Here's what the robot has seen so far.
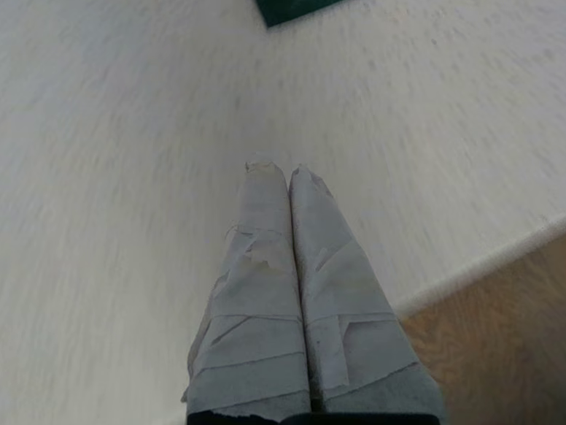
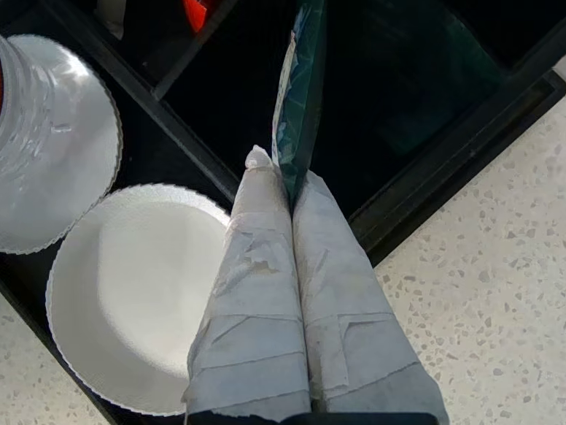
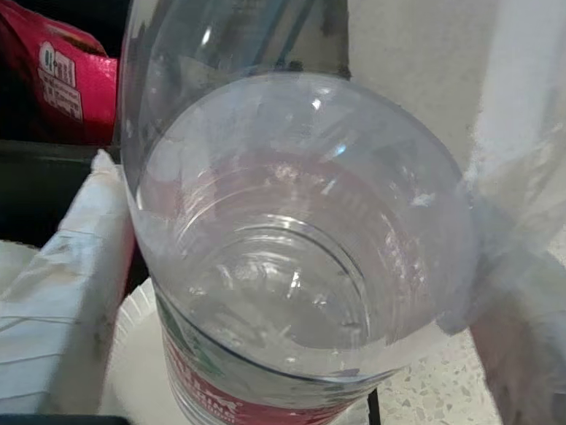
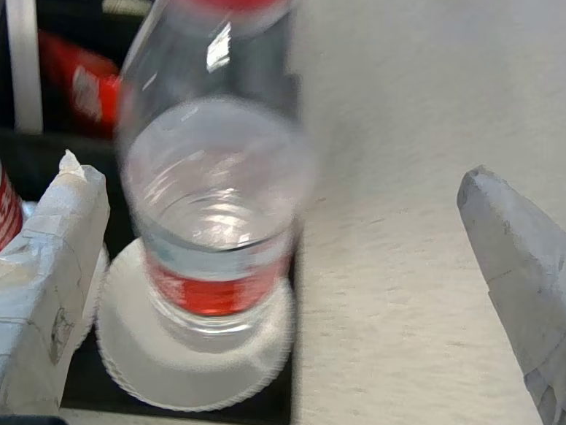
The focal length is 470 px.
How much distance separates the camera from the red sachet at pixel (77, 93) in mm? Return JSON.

{"value_mm": 257}

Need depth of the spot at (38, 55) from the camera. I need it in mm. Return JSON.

{"value_mm": 258}

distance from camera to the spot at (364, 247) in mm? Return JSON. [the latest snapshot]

{"value_mm": 319}

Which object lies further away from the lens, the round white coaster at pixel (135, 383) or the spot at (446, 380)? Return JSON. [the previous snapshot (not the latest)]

{"value": "spot at (446, 380)"}

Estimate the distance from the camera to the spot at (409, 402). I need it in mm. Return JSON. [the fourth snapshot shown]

{"value_mm": 273}

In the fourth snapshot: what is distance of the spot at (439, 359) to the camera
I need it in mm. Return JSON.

{"value_mm": 288}

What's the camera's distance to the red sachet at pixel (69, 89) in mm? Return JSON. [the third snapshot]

{"value_mm": 175}

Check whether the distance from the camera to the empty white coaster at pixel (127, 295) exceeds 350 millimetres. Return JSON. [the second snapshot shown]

{"value": false}

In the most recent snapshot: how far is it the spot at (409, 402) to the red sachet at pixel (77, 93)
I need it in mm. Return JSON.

{"value_mm": 259}

